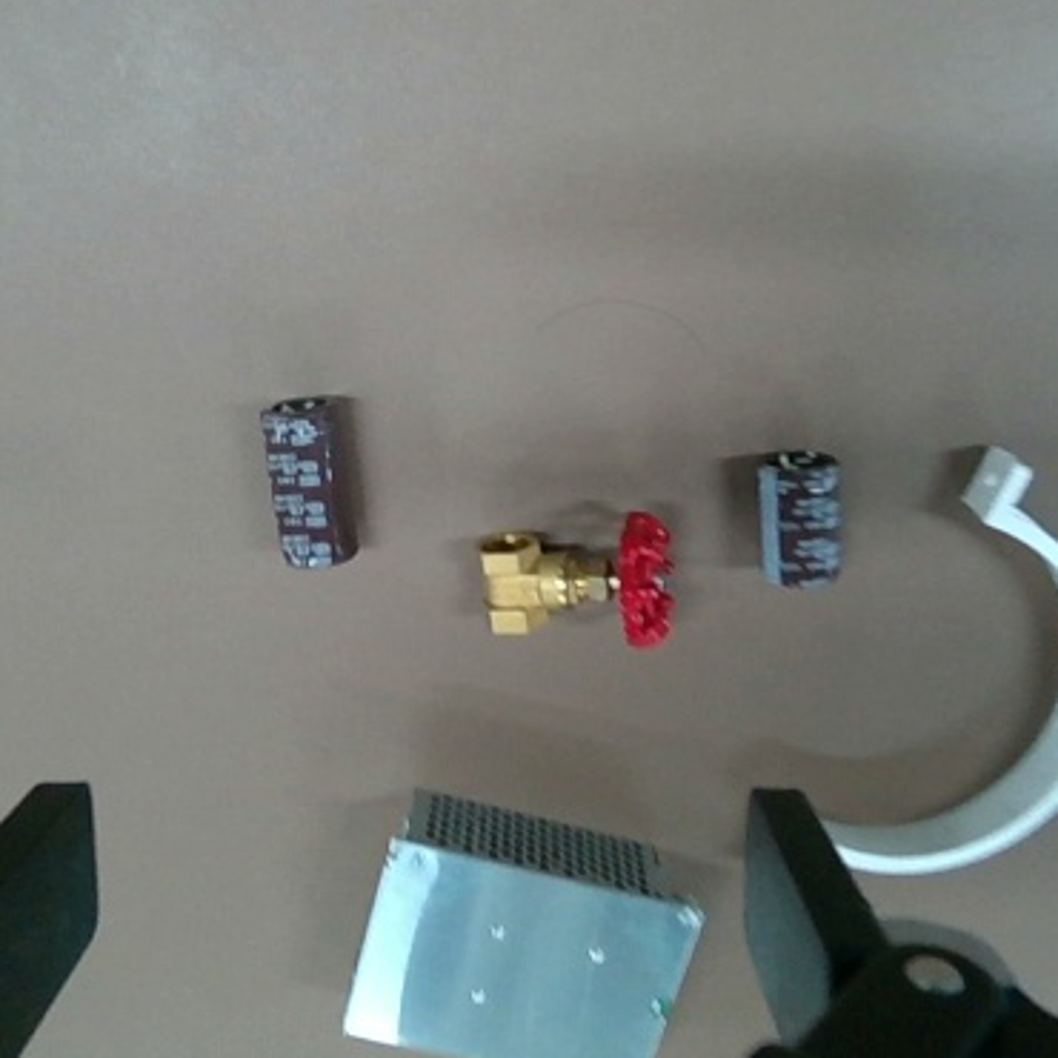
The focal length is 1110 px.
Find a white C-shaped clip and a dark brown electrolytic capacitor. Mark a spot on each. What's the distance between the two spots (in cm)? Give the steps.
White C-shaped clip: pixel (1016, 804), depth ≈ 45.0 cm
Dark brown electrolytic capacitor: pixel (304, 430), depth ≈ 40.9 cm
Gap in the image plane ≈ 32.2 cm
Depth gap = 45.0 - 40.9 = 4.1 cm
Straight-line distance = √(gap in the image plane² + depth gap²) = √(32.2² + 4.1²) = 32.5 cm
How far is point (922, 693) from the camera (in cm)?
45.8
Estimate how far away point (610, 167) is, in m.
0.410
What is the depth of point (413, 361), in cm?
43.0
